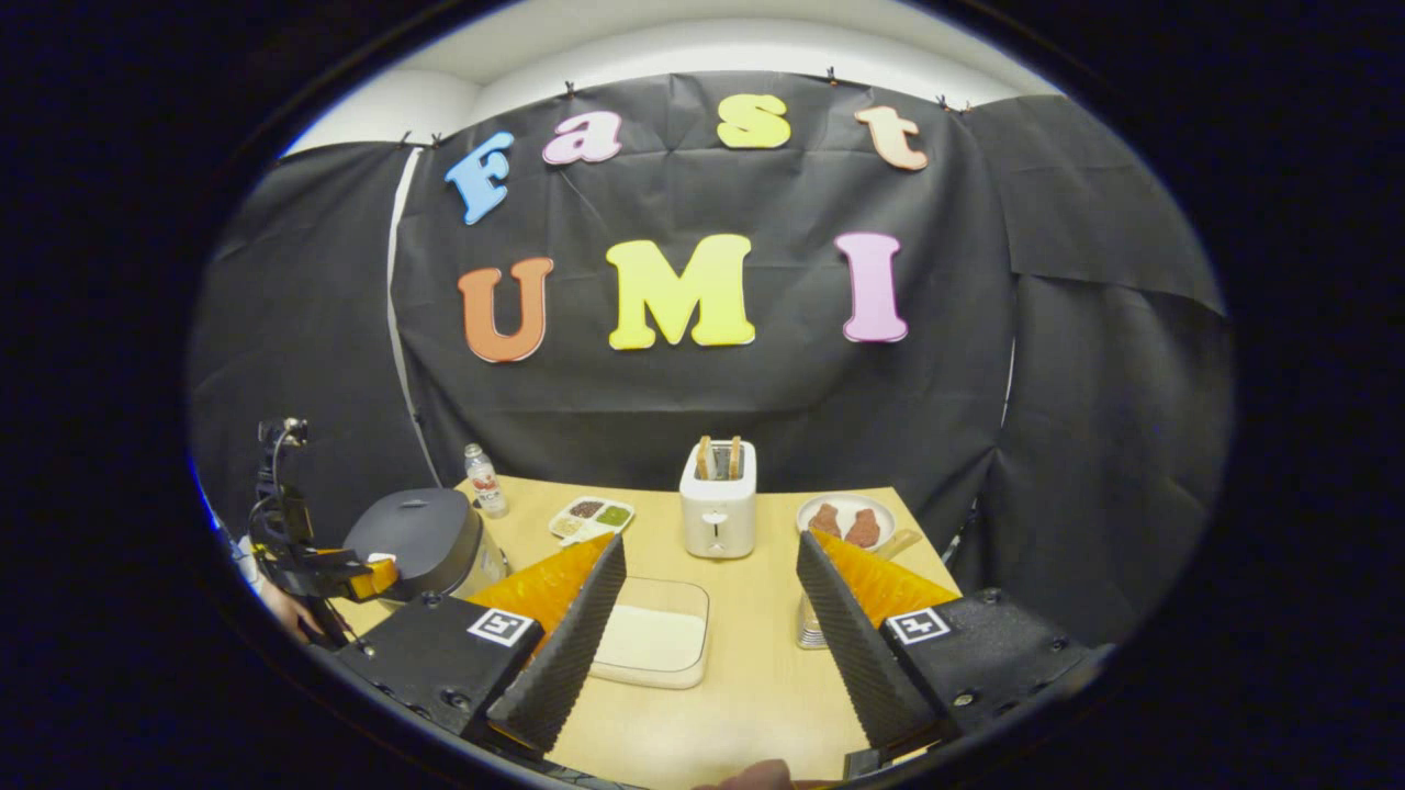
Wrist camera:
### Which side of the cooker at (423, 540), right or left as the camera sees it, would you poke so that it slides closer to the white toaster at (718, 499)? Format: JSON
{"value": "left"}

### Compared with the white toaster at (718, 499), does the cooker at (423, 540) need the focus ring turned more toward minimum focus? Format: JSON
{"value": "yes"}

### If the camera were centred on the white toaster at (718, 499) and should pan to centre the small bottle at (484, 481), which pan direction would be an error, left or right? Format: JSON
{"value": "right"}

